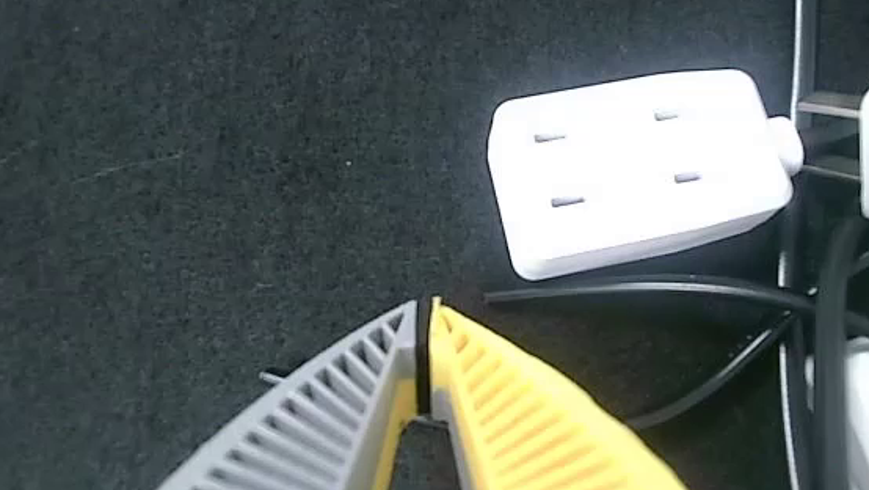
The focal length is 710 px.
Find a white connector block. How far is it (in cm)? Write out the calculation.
Position in the image: (642, 167)
Edge pixels: (496, 195), (796, 135)
Size in pixels = sqrt((796 - 496)^2 + (195 - 135)^2) = 306 px
True size: about 5.5 cm
Depth = focal length * true size / size in pixels = 710 * 5.5 / 306 = 12.8 cm
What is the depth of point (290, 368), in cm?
14.4
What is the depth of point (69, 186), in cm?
15.4
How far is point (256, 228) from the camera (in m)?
0.149
